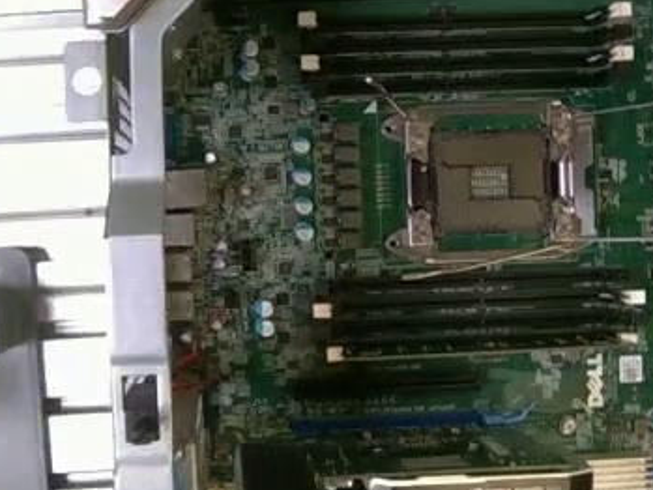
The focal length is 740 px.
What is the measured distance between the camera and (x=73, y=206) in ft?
1.178

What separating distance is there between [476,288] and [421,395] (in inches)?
2.30

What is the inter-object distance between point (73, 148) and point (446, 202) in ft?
0.613

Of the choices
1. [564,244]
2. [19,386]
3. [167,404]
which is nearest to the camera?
[167,404]

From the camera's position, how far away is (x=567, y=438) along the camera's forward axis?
38.5cm

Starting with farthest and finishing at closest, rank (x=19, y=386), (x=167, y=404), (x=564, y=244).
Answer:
1. (x=564, y=244)
2. (x=19, y=386)
3. (x=167, y=404)

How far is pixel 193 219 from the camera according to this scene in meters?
0.330

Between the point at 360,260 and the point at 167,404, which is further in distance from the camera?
the point at 360,260

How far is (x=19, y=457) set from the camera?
35.5 centimetres

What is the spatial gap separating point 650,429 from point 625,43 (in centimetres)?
18.9

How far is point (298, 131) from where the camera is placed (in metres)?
0.361

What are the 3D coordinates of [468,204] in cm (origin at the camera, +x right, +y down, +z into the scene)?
(6.8, -2.0, 37.2)

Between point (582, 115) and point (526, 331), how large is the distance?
0.108 metres

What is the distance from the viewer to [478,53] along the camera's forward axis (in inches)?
14.58

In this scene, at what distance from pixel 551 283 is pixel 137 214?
232 millimetres

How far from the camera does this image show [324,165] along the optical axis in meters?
0.363

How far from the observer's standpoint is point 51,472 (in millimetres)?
361

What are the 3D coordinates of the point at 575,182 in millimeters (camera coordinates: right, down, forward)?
(118, -30, 374)

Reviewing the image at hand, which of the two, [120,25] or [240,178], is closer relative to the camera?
[120,25]

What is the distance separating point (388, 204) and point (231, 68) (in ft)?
0.333

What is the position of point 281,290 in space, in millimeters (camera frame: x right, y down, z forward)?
(-23, 22, 360)

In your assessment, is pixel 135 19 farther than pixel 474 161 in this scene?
No

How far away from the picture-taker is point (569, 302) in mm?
371
